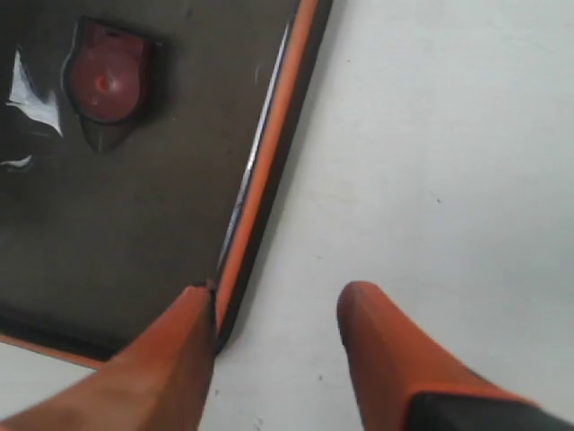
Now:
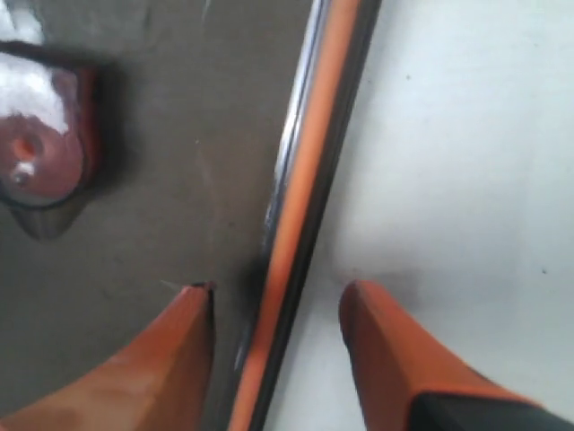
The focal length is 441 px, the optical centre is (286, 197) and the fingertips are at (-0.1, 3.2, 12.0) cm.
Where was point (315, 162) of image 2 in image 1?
[286, 106]
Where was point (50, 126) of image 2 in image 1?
[122, 71]
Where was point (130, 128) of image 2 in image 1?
[171, 79]
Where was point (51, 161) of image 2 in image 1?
[118, 93]
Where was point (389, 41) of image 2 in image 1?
[338, 34]
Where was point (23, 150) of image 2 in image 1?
[101, 85]
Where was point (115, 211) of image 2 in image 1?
[153, 136]
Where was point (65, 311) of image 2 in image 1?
[106, 209]
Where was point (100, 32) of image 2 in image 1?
[160, 18]
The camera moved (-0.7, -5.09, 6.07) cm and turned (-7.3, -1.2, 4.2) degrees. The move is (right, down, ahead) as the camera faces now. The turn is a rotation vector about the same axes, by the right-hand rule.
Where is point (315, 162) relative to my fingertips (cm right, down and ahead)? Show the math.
Same point in image 1: (286, 106)
Lens distortion: small
Corrected for the turn = (286, 106) rotated by (7.3, 1.2, -4.2) degrees = (286, 45)
Disparity in y = 45 - 162 = -117 px
Pixels from centre = 45 - 197 = -152 px
Depth = (focal length · move down - pixels from centre · move ahead) / disparity = (441 · (-5.09) - (-152) · 6.07) / (-117) = (-2244.69 - (-922.64)) / (-117) = -1322.05 / (-117) = 11.3 cm
Right of the camera = (x - centre x) · depth / focal length = (315 - 286) · 11.3 / 441 = 0.7 cm
Down from the camera = (y - centre y) · depth / focal length = (162 - 197) · 11.3 / 441 = -0.9 cm
From the fingertips = (right, down, depth) - fingertips = (0.7, -0.9, 11.3) - (-0.1, 3.2, 12.0) = (0.8, -4.1, -0.7) cm
If I closed now, would that point be between the fingertips? no
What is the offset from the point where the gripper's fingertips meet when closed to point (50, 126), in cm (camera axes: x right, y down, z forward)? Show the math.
Same point in image 1: (122, 71)
Lens distortion: small
Corrected for the turn = (122, 71) rotated by (7.3, 1.2, -4.2) degrees = (114, 22)
Disparity in y = 22 - 126 = -104 px
Pixels from centre = 22 - 197 = -175 px
Depth = (focal length · move down - pixels from centre · move ahead) / disparity = (441 · (-5.09) - (-175) · 6.07) / (-104) = (-2244.69 - (-1062.25)) / (-104) = -1182.44 / (-104) = 11.4 cm
Right of the camera = (x - centre x) · depth / focal length = (50 - 286) · 11.4 / 441 = -6.1 cm
Down from the camera = (y - centre y) · depth / focal length = (126 - 197) · 11.4 / 441 = -1.8 cm
From the fingertips = (right, down, depth) - fingertips = (-6.1, -1.8, 11.4) - (-0.1, 3.2, 12.0) = (-6.0, -5.0, -0.6) cm
If I closed now, would that point be between the fingertips? no
